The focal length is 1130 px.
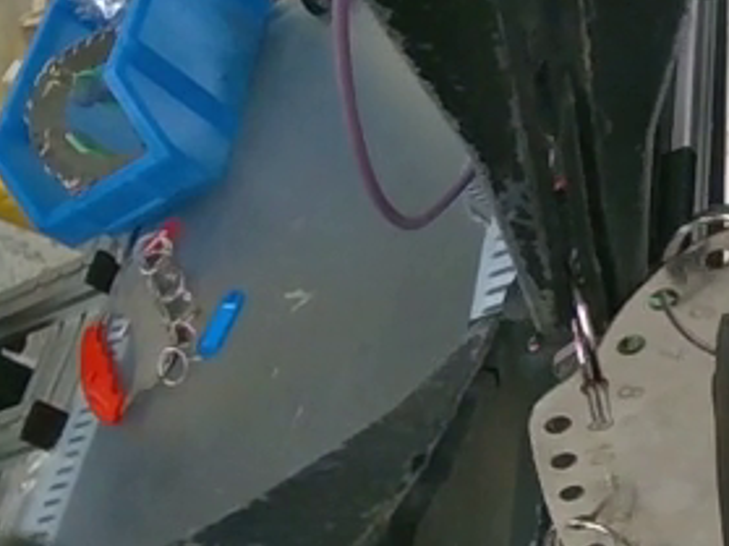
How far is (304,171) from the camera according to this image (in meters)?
0.80

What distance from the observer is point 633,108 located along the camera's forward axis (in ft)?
0.41

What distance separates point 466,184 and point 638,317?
0.50 metres

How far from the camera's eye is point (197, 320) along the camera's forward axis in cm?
79.2

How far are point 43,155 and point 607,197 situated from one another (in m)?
0.84

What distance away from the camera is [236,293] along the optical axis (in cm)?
77.3

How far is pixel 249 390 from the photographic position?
2.316ft

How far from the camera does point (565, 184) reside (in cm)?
13.5

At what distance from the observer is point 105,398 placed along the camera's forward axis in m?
0.81

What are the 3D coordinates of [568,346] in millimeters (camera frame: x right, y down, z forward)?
(30, 11, 162)

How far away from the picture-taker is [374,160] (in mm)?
737

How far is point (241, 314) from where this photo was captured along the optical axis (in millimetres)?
757

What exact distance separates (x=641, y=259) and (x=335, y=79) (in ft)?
2.30

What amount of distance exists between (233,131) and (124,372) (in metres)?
0.20

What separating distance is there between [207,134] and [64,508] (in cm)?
27.5

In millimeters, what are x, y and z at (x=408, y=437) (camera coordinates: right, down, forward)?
(4, 15, 103)

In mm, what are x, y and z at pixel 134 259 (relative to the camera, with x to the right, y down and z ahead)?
(-163, -11, 895)
